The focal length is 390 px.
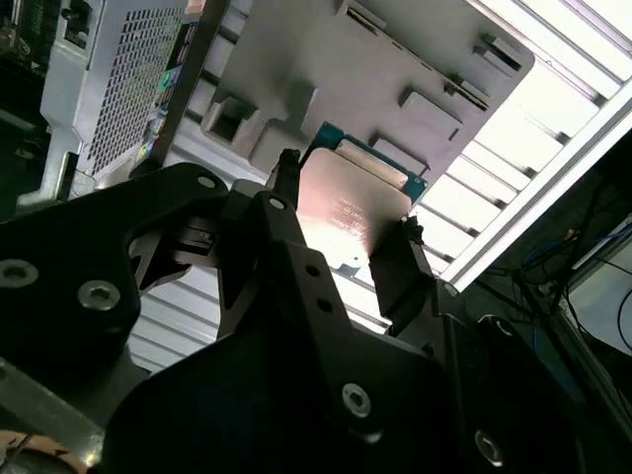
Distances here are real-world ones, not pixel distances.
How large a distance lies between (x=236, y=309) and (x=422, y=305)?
5.7 cm

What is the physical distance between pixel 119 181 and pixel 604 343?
1.76 metres

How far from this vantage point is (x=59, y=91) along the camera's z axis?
188 mm

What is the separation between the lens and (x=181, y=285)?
47.5 centimetres

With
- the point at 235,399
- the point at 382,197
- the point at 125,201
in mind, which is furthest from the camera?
the point at 382,197

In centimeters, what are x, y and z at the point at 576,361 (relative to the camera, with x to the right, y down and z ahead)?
(68.9, 33.3, 101.9)

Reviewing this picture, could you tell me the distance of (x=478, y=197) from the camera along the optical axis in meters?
0.39

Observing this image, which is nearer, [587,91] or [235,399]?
[235,399]

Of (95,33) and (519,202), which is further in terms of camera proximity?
(519,202)

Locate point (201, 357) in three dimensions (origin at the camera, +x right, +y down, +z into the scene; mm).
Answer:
(-19, 21, 67)

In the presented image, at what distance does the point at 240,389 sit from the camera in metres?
0.06

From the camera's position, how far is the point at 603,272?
1256 millimetres

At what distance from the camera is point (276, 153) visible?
0.22 metres

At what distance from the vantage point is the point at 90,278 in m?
0.07

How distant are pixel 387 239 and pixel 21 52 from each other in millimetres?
354

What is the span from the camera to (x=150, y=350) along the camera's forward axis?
538 millimetres

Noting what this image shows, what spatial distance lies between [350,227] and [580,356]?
3.899ft

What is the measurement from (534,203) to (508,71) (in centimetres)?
14.9

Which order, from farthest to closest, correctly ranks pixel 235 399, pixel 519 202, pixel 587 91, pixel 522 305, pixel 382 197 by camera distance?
pixel 522 305 > pixel 519 202 > pixel 587 91 > pixel 382 197 > pixel 235 399

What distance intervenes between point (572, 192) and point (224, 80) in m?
1.31

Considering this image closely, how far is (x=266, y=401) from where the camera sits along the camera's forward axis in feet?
0.21

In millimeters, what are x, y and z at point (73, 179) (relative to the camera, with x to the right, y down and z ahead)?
(-143, -33, 231)

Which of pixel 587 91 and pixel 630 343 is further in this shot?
pixel 630 343
